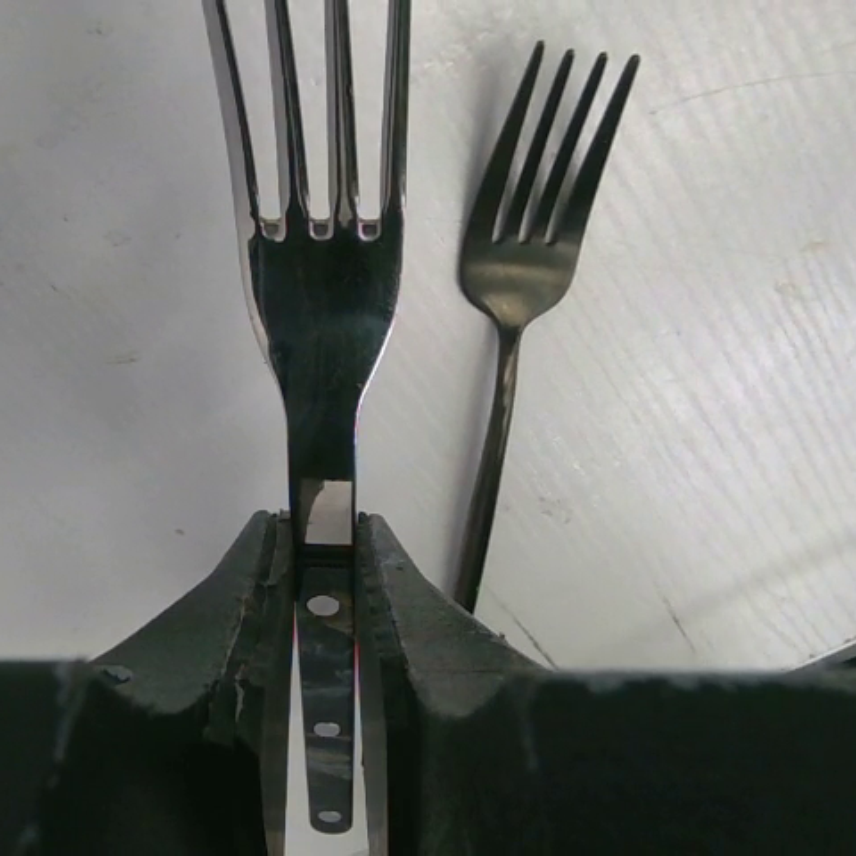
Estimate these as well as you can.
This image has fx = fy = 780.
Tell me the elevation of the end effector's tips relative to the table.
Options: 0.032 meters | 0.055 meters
0.055 meters
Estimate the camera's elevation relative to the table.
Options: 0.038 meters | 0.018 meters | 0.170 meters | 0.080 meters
0.170 meters
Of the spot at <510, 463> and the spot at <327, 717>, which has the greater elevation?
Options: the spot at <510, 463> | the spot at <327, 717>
the spot at <327, 717>
